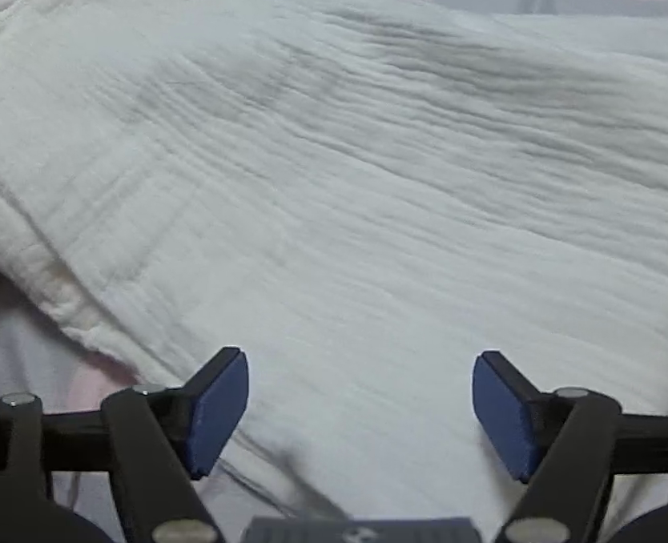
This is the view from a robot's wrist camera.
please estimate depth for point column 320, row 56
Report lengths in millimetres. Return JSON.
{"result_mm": 276}
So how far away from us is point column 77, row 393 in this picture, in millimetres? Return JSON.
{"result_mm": 281}
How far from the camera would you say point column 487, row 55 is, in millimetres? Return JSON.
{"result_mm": 227}
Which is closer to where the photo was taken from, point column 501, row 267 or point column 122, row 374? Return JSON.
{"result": "point column 501, row 267"}
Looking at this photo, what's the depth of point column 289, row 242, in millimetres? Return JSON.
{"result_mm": 247}
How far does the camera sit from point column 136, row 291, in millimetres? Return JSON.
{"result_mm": 253}
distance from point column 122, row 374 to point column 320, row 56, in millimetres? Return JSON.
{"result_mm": 182}
